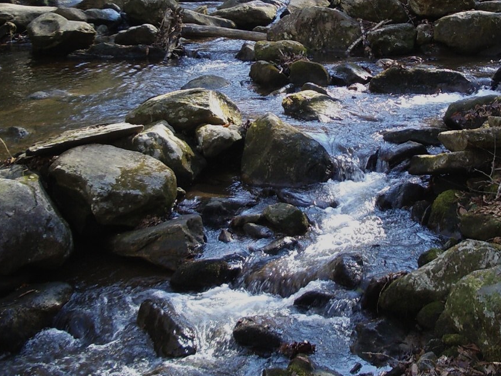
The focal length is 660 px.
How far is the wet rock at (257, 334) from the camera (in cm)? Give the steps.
Edges: (232, 334), (281, 334)
Real size: about 29.8 cm
Size in pixels = 281 - 232 = 49 px
Depth = focal length * real size / size in pixels = 660 * 29.8 / 49 = 401.4 cm
